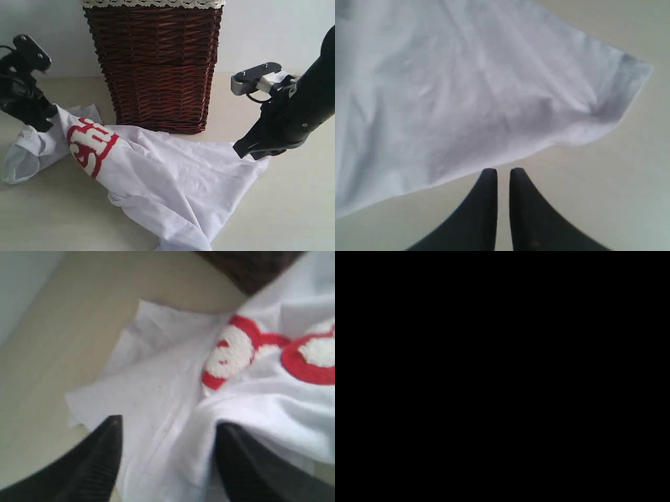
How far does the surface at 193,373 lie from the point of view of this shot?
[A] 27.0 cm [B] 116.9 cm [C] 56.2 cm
[A]
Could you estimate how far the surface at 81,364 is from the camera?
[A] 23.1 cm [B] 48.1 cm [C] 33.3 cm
[C]
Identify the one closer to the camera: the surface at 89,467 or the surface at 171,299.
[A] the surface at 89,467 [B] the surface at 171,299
[A]
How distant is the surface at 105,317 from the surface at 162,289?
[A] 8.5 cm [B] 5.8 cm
[A]
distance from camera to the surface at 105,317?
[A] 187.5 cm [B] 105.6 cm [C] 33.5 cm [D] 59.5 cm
[C]
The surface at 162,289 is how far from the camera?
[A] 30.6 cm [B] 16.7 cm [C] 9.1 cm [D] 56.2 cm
[A]
